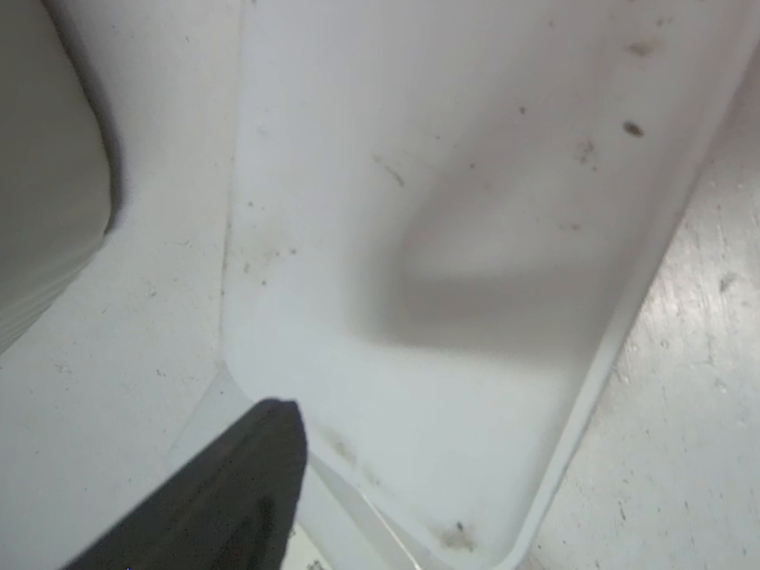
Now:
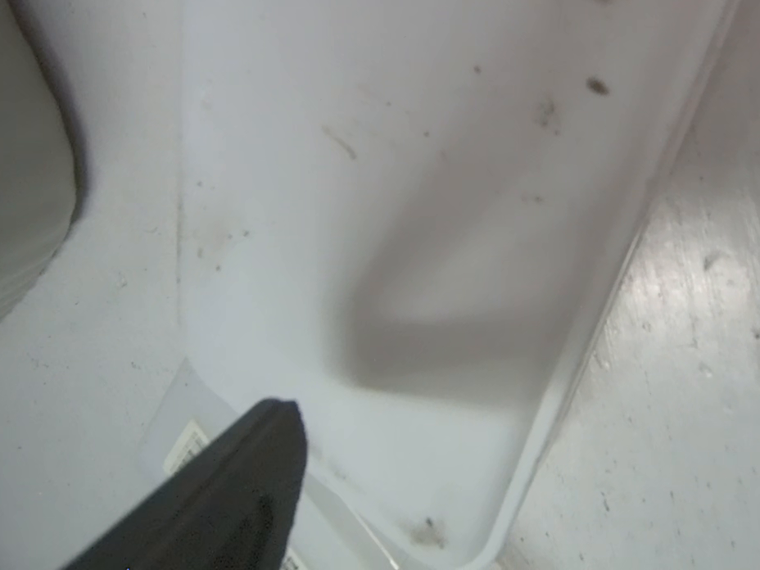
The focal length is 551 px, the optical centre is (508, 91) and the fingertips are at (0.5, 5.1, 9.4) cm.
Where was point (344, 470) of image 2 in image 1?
[376, 474]
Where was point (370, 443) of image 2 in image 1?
[401, 441]
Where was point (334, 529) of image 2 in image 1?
[362, 534]
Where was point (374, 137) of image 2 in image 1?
[422, 166]
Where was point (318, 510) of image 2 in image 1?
[349, 517]
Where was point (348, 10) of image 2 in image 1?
[394, 47]
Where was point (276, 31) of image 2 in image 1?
[325, 64]
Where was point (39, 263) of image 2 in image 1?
[72, 272]
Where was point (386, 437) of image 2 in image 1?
[417, 433]
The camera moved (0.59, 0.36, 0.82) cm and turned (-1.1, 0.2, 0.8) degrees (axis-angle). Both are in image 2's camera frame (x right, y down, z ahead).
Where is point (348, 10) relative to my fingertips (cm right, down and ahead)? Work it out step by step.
Same point in image 1: (394, 47)
Lens distortion: small
Corrected for the turn = (394, 47) rotated by (1.1, -0.2, -0.8) degrees = (391, 38)
Disparity in x = 391 - 348 = 43 px
Pixels from centre = 391 - 508 = -117 px
Depth = (focal length * move right - pixels from centre * move ahead) / disparity = (551 * 0.59 - (-117) * 0.82) / 43 = (325.09 - (-95.94)) / 43 = 421.03 / 43 = 9.8 cm
Right of the camera = (x - centre x) * depth / focal length = (348 - 508) * 9.8 / 551 = -2.8 cm
Down from the camera = (y - centre y) * depth / focal length = (10 - 91) * 9.8 / 551 = -1.4 cm
From the fingertips = (right, down, depth) - fingertips = (-2.8, -1.4, 9.8) - (0.5, 5.1, 9.4) = (-3.3, -6.5, 0.4) cm
Between the fingers? no
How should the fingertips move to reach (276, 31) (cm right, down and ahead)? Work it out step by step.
Same point in image 1: (325, 64)
Lens distortion: small
Corrected for the turn = (325, 64) rotated by (1.1, -0.2, -0.8) degrees = (322, 56)
Disparity in x = 322 - 276 = 46 px
Pixels from centre = 322 - 508 = -186 px
Depth = (focal length * move right - pixels from centre * move ahead) / disparity = (551 * 0.59 - (-186) * 0.82) / 46 = (325.09 - (-152.52)) / 46 = 477.61 / 46 = 10.4 cm
Right of the camera = (x - centre x) * depth / focal length = (276 - 508) * 10.4 / 551 = -4.4 cm
Down from the camera = (y - centre y) * depth / focal length = (31 - 91) * 10.4 / 551 = -1.1 cm
From the fingertips = (right, down, depth) - fingertips = (-4.4, -1.1, 10.4) - (0.5, 5.1, 9.4) = (-4.9, -6.2, 1.0) cm
Between the fingers? no
